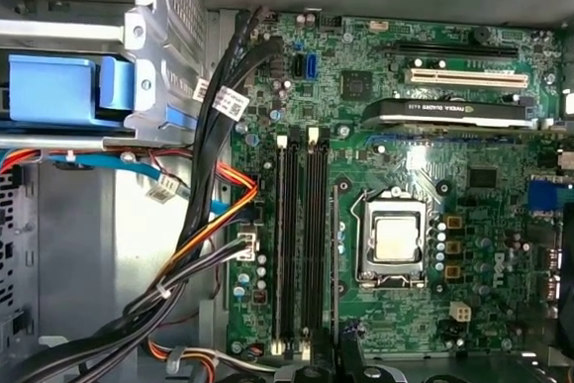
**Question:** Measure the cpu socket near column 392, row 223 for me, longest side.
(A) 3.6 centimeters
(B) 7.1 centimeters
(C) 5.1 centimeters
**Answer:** B

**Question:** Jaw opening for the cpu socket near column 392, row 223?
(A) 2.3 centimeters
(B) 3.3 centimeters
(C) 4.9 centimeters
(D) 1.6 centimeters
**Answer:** C

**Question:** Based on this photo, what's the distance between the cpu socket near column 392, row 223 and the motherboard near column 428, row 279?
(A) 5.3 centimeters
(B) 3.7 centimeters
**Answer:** A

